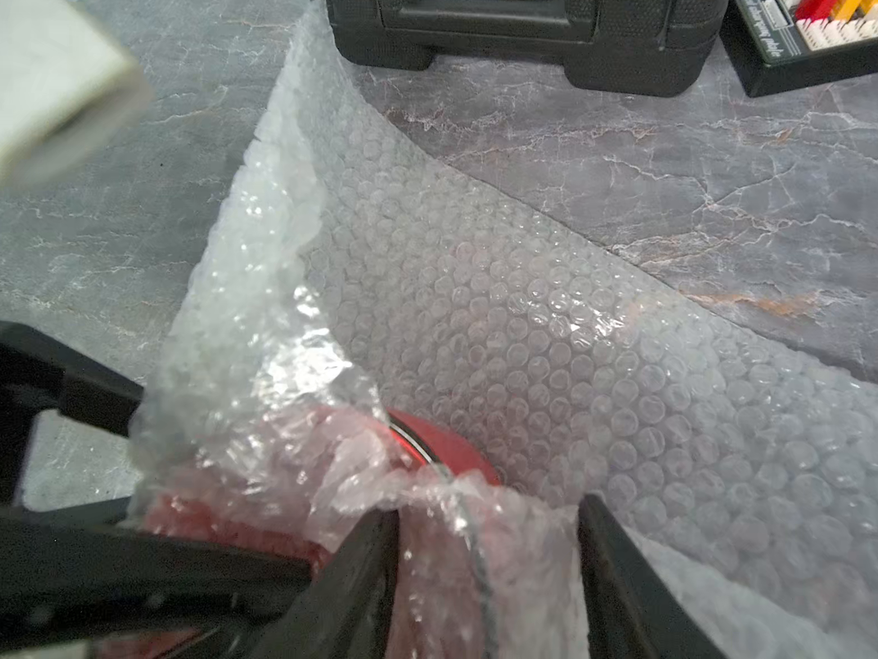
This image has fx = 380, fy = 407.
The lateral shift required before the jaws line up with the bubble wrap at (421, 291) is 3.7 cm left.
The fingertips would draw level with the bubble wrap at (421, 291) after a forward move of 11.6 cm.
